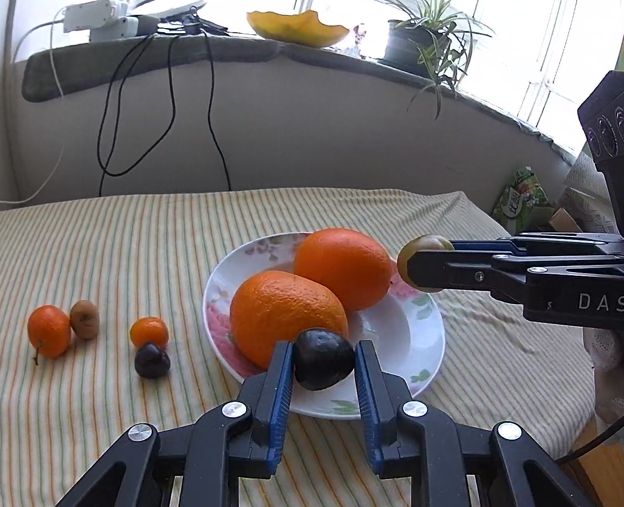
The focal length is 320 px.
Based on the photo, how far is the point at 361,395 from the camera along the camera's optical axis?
9.1 centimetres

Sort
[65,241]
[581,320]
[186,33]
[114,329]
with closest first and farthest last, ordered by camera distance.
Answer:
[581,320] → [114,329] → [65,241] → [186,33]

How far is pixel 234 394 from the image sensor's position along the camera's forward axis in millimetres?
180

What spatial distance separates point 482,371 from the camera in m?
0.228

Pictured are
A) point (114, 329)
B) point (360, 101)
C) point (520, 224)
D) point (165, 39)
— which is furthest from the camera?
point (520, 224)

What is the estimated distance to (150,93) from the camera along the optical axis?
0.371 meters

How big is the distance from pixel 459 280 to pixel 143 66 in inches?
18.59

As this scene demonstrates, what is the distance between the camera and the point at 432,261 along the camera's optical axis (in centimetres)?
14.1

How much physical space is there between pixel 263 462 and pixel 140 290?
21.4cm

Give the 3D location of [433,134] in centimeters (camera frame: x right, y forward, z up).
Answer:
(25.6, 60.0, 25.8)

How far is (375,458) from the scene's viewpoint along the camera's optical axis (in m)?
0.064

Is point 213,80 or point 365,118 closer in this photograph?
point 213,80

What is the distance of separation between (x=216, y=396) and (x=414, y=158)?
60.7 centimetres

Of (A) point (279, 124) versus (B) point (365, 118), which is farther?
(B) point (365, 118)

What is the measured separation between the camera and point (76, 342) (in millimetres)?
179

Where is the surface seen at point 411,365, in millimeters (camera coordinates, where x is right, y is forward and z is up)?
(68, 197, -77)

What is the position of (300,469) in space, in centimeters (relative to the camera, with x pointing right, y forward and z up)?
(-0.8, 14.8, -12.2)

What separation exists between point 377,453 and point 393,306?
0.194 m

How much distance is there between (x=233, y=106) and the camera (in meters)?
0.439

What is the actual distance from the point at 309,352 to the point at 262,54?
1.489ft

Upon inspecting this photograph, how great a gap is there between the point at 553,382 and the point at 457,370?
126 millimetres

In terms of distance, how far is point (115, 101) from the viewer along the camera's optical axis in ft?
1.168

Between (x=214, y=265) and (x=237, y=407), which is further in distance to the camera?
(x=214, y=265)
